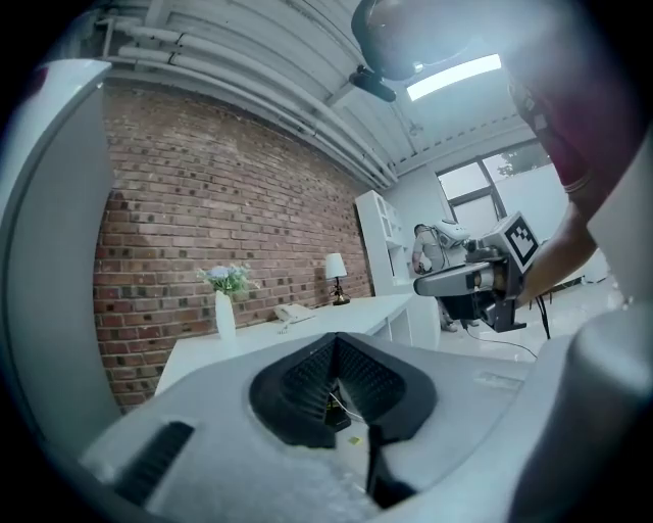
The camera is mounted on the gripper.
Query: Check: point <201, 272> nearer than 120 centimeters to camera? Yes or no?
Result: yes
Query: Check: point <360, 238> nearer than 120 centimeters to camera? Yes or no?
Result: no
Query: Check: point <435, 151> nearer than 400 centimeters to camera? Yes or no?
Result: yes
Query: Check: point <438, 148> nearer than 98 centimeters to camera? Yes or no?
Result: no
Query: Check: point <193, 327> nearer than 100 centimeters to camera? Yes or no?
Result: yes
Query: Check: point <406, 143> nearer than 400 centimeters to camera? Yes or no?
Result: yes
